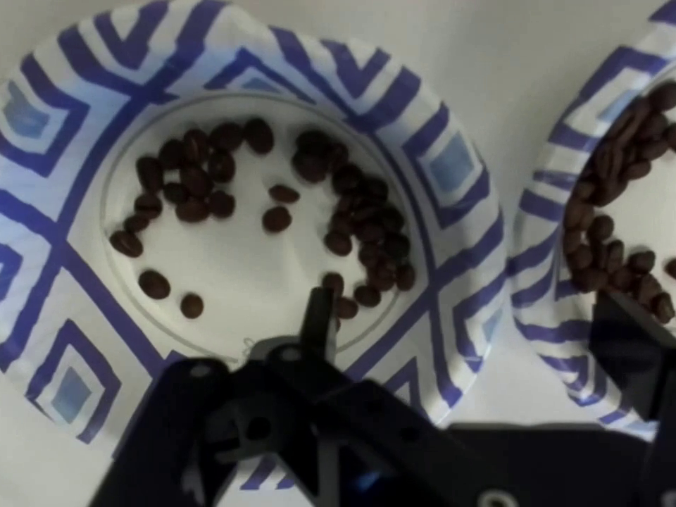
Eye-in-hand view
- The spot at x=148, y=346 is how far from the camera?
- about 19cm
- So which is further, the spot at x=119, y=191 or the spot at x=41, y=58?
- the spot at x=119, y=191
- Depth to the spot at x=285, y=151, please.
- about 16cm
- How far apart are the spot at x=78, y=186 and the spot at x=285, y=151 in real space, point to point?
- about 6cm
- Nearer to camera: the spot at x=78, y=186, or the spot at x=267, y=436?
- the spot at x=267, y=436
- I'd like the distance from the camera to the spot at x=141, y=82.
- about 13cm
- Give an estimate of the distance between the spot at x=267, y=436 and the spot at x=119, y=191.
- about 10cm
